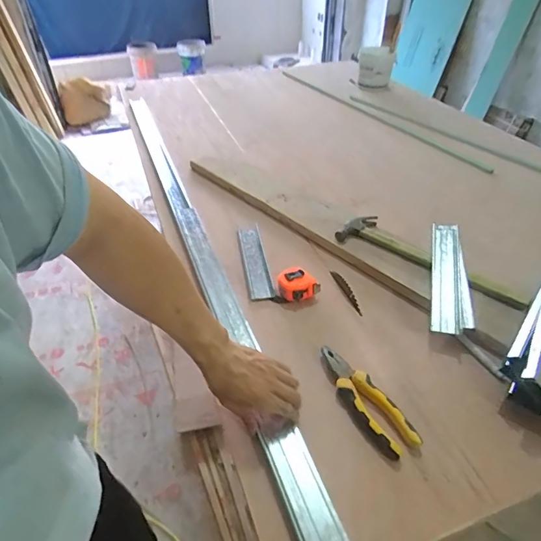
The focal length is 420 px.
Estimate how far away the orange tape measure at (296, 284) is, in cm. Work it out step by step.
Edge pixels: (277, 284), (320, 284)
True size across the line of sight ~ 8.4 cm
Apparent size = 320 - 277 = 43 px
Depth = focal length * true size / apparent size = 420 * 8.4 / 43 = 82.0 cm
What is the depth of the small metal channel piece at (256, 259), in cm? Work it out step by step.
Edge pixels: (247, 228), (264, 300)
True size across the line of sight ~ 15.9 cm
Apparent size = sqrt((264 - 247)**2 + (300 - 228)**2) = 74 px
Depth = focal length * true size / apparent size = 420 * 15.9 / 74 = 90.2 cm
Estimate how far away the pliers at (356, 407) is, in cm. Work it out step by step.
Edge pixels: (323, 346), (410, 448)
True size across the line of sight ~ 20.2 cm
Apparent size = sqrt((410 - 323)**2 + (448 - 346)**2) = 134 px
Depth = focal length * true size / apparent size = 420 * 20.2 / 134 = 63.3 cm
